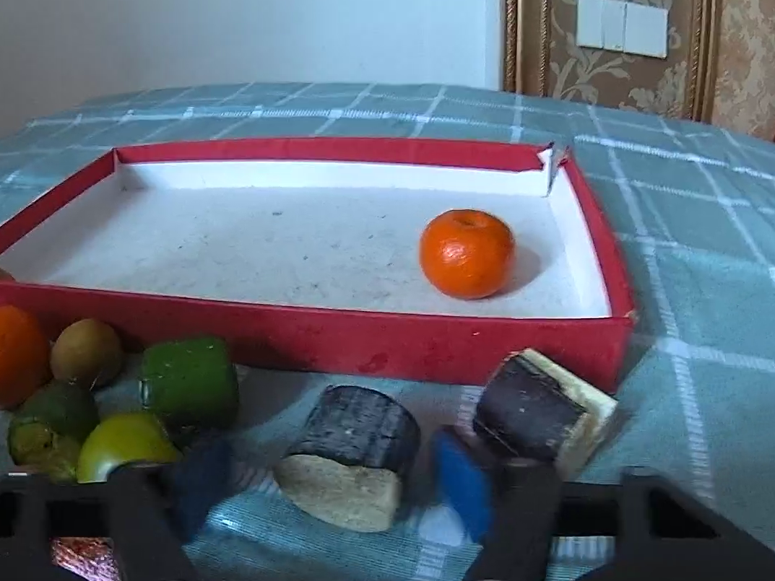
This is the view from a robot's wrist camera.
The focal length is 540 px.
Grasp planning: width of the small orange at <464, 248>? In centimeters, please. No need to be exact. Just the number.
4
Tell me which of the small orange at <464, 248> and the light switch at <645, 33> sits nearer to the lens.
small orange
